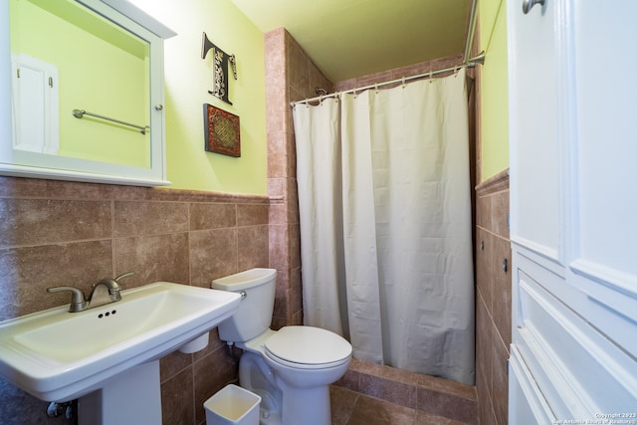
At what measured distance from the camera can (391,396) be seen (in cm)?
139

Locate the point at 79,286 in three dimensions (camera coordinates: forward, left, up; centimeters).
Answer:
(79, 81, -25)

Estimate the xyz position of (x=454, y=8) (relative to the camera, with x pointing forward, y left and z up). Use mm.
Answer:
(1460, -846, 1271)

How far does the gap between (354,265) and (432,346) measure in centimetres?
66

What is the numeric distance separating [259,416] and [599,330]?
140cm

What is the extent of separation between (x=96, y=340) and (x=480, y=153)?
5.65 ft

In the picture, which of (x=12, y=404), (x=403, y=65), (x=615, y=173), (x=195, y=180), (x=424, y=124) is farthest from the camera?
(x=403, y=65)

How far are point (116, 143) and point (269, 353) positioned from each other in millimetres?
1121

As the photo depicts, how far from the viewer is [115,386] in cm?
66

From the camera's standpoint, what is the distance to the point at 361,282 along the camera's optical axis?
158 cm

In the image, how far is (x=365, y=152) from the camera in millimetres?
1587

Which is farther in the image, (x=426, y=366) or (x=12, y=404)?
(x=426, y=366)

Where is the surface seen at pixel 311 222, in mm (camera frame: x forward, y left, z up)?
(1738, 55, -74)

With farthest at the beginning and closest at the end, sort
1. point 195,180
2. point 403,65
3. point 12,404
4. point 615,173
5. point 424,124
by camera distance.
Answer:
1. point 403,65
2. point 424,124
3. point 195,180
4. point 12,404
5. point 615,173

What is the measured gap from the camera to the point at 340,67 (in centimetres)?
207

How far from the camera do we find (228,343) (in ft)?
4.18

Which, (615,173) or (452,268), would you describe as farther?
(452,268)

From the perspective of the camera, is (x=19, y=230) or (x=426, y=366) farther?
(x=426, y=366)

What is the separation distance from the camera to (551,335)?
39cm

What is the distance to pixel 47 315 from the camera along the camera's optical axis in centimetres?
71

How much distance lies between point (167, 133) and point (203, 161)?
0.20 meters

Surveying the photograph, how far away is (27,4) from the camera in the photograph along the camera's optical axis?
27.6 inches

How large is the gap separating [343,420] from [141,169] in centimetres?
160
